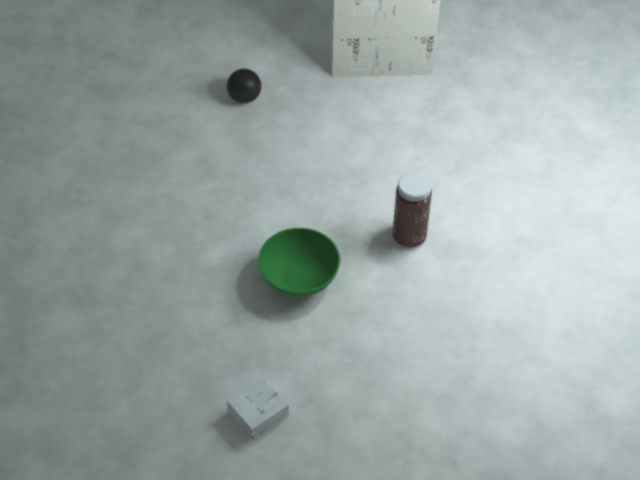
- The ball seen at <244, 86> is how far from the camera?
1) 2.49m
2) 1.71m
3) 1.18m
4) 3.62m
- 1
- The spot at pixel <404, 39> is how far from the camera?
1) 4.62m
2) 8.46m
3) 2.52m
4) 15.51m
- 3
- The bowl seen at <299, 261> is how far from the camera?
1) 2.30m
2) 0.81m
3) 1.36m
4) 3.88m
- 1
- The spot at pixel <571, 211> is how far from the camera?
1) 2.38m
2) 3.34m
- 1
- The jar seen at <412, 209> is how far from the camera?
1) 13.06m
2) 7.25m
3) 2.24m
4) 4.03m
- 3
